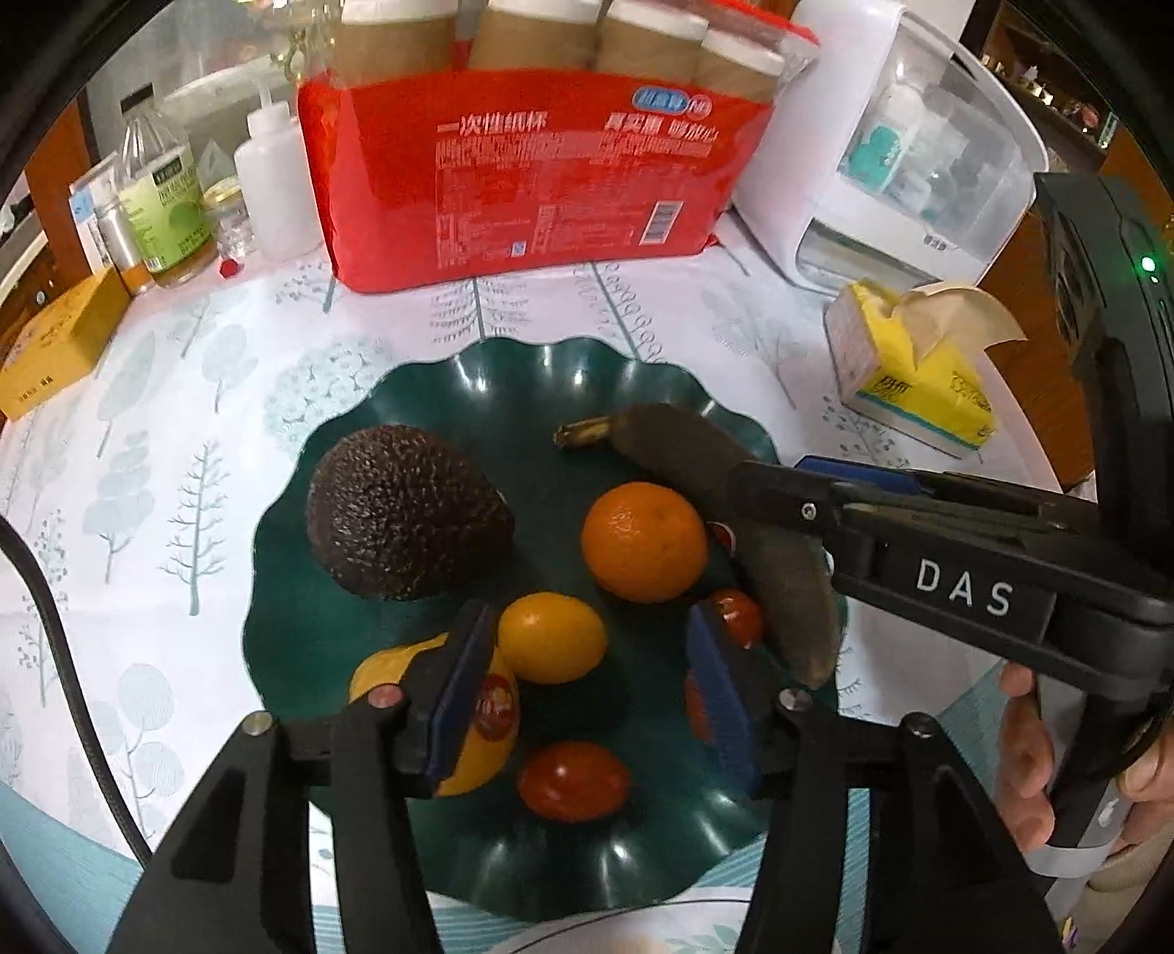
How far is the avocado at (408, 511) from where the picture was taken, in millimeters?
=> 127 millimeters
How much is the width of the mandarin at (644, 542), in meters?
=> 0.045 meters
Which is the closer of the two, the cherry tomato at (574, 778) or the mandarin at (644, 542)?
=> the cherry tomato
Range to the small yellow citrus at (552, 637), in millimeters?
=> 137 millimeters
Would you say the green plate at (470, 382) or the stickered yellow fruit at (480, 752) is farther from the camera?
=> the green plate
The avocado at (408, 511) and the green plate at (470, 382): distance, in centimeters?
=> 9.1 centimeters
